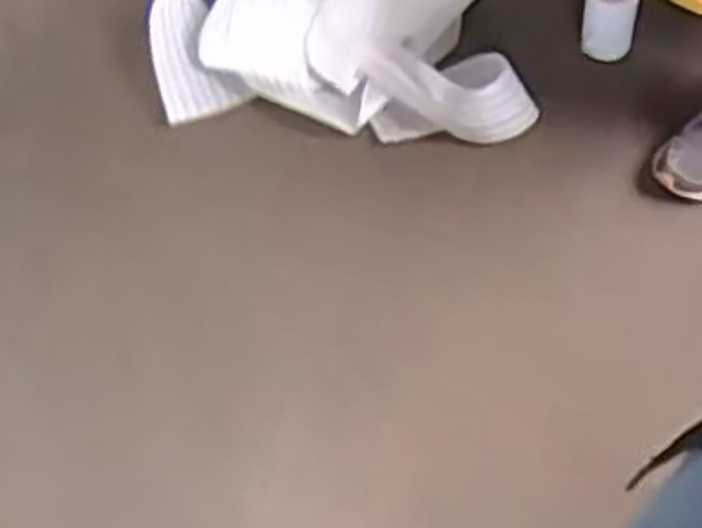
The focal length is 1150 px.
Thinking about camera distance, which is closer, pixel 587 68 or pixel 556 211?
pixel 556 211

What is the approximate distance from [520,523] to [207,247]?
47.6 centimetres

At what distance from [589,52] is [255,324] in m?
0.565

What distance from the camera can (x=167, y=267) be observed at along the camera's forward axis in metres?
1.361

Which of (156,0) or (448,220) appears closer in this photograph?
(448,220)

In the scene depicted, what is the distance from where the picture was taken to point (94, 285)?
4.437 feet

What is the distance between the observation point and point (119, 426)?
4.180 feet

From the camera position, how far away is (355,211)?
4.499 feet

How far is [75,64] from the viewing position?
62.41 inches

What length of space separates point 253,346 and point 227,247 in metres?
0.126

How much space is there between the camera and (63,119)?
1.514m

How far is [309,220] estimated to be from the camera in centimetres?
137.1

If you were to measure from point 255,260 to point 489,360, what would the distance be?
0.972 ft

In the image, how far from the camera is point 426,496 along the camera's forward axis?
4.045 feet

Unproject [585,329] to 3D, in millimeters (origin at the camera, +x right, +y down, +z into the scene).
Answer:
(267, 75, 1296)

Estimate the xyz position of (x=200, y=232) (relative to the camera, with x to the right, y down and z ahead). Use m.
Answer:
(-0.176, -0.038, 1.376)

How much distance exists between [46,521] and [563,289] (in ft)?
1.978

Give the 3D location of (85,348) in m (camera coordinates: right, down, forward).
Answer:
(-0.291, 0.091, 1.316)

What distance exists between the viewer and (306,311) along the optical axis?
1.330 metres

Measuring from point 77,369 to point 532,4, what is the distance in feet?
2.515

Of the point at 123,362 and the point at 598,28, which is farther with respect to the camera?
the point at 598,28
